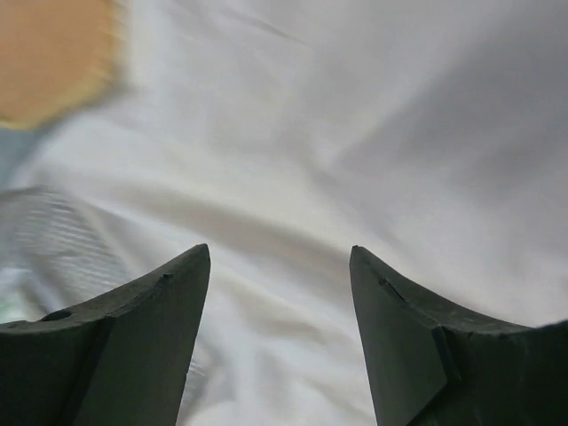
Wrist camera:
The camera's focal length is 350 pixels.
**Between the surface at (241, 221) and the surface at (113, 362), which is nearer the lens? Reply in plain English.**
The surface at (113, 362) and the surface at (241, 221) differ in depth, and the closer of them is the surface at (113, 362).

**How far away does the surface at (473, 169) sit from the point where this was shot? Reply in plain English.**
The distance from the camera to the surface at (473, 169) is 0.176 m.

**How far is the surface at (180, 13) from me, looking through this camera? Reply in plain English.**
The camera is separated from the surface at (180, 13) by 0.220 m.

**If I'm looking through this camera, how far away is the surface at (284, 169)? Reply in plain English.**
From where the picture was taken, the surface at (284, 169) is about 0.221 m away.

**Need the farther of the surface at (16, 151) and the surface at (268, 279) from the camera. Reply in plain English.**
For the surface at (16, 151) versus the surface at (268, 279), the deeper object is the surface at (16, 151).

